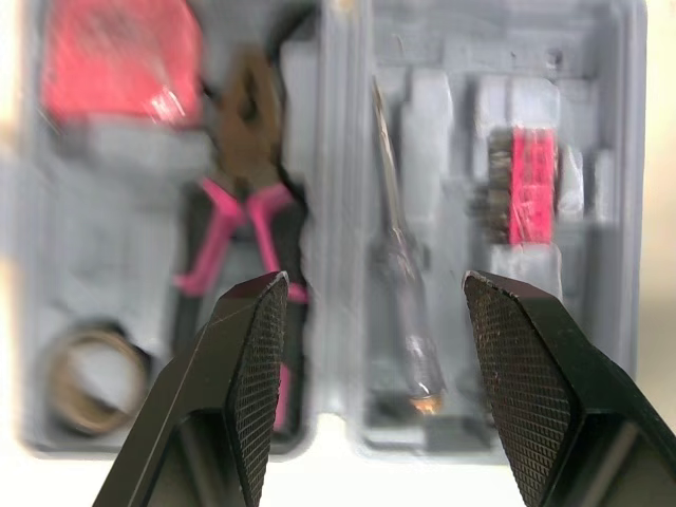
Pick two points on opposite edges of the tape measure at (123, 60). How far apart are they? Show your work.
True span: about 5.7 cm
Endpoints: (45, 58), (199, 62)
Apparent span = sqrt((199 - 45)^2 + (62 - 58)^2) = 154 px
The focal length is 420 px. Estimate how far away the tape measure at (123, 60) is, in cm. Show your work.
Depth = focal length * true span / apparent span = 420 * 5.7 / 154 = 15.5 cm
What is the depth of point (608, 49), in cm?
17.6
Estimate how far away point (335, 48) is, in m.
0.16
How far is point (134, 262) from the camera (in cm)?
16.7
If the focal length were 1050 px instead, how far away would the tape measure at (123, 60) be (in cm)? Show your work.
Depth = focal length * true span / apparent span = 1050 * 5.7 / 154 = 38.9 cm
